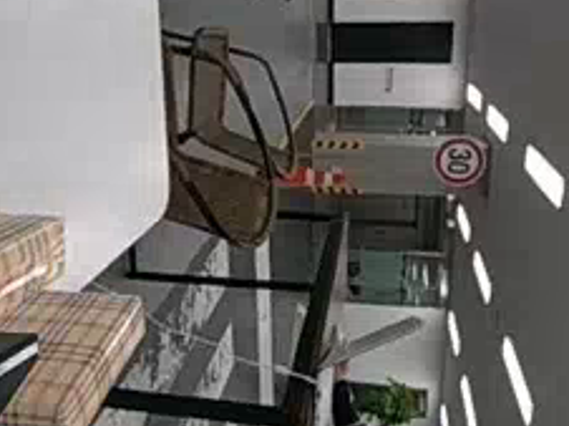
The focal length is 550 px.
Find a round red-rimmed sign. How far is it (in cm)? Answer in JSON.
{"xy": [461, 152], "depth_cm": 486.5}
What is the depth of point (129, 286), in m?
2.425
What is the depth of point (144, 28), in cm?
61.7
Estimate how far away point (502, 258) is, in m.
6.872
